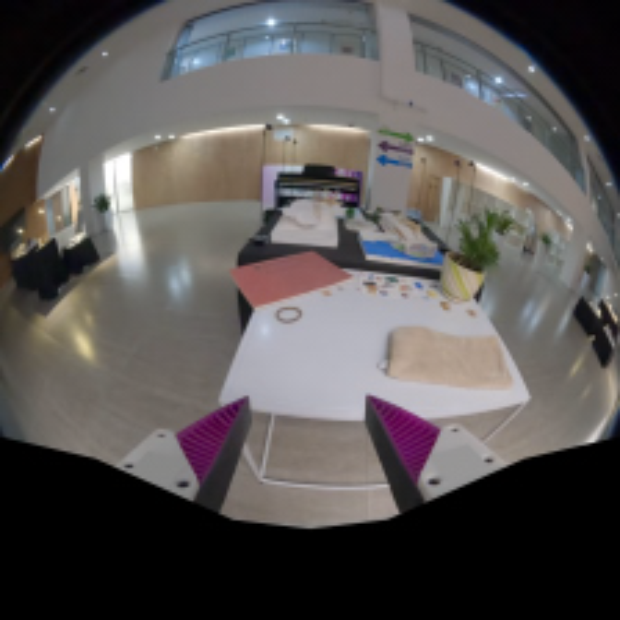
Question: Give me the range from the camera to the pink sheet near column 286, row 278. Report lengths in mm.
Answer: 812

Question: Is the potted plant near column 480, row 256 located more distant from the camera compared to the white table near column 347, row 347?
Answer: yes

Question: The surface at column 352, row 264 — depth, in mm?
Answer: 1029

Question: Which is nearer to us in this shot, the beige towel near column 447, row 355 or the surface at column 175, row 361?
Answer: beige towel near column 447, row 355

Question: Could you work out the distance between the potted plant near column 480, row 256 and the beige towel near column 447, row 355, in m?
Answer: 0.399

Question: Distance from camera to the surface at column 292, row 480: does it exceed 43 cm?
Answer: yes

